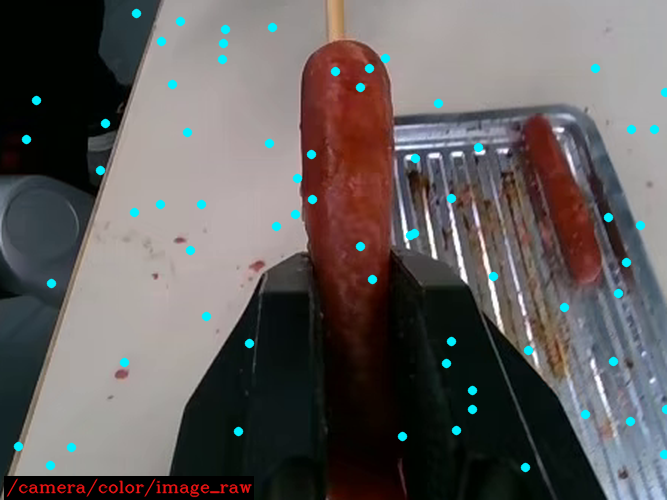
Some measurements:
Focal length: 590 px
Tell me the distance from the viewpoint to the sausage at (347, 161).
0.086 m
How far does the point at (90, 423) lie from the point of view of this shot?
0.259 m
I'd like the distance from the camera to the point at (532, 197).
0.287 m
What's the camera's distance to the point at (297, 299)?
0.080 m
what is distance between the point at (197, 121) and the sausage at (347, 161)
0.253 m
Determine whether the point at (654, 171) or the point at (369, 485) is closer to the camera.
the point at (369, 485)
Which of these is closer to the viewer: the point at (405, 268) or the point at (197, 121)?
the point at (405, 268)
